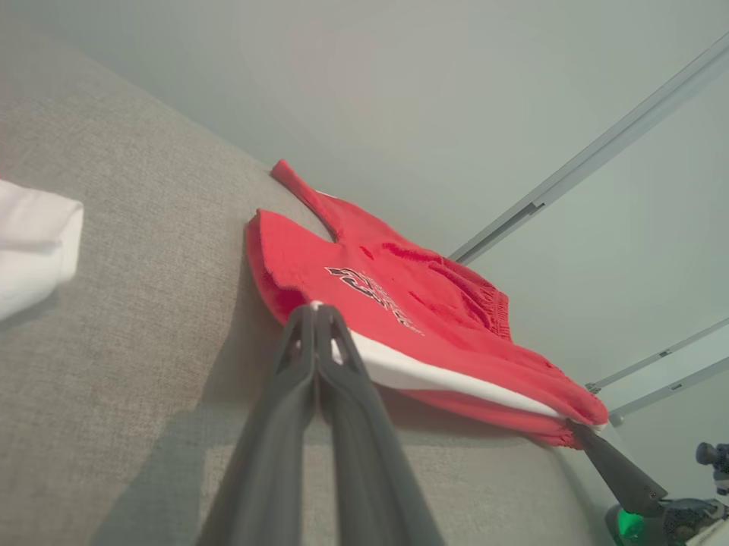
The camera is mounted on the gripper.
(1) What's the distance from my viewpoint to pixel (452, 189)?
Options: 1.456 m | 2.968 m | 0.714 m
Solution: 0.714 m
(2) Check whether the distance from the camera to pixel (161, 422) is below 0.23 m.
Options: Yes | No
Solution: Yes
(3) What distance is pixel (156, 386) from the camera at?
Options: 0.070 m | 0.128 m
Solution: 0.128 m
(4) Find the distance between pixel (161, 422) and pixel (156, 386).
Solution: 0.013 m
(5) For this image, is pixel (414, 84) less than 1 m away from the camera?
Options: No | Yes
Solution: Yes
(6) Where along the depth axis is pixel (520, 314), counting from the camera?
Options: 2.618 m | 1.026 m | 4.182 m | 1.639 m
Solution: 1.026 m
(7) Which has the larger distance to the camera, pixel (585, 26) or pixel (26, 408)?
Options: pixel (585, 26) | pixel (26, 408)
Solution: pixel (585, 26)
